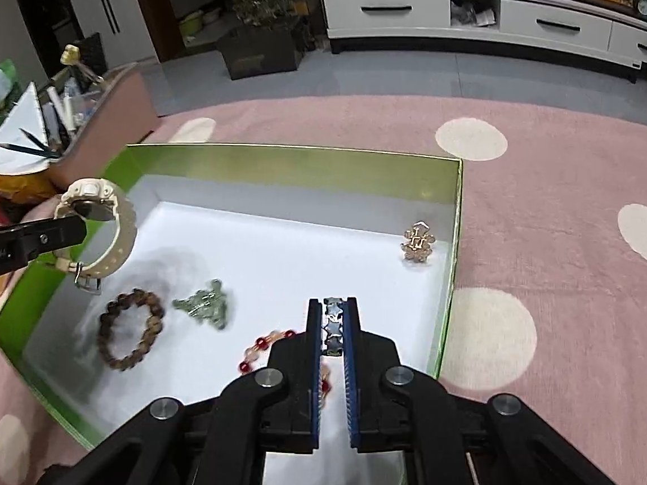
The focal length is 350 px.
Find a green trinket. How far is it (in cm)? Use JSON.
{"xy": [209, 303], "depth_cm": 21.6}
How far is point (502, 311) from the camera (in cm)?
19.4
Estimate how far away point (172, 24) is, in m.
2.20
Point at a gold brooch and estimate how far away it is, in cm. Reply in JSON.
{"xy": [418, 239], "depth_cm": 22.1}
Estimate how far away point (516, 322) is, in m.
0.19
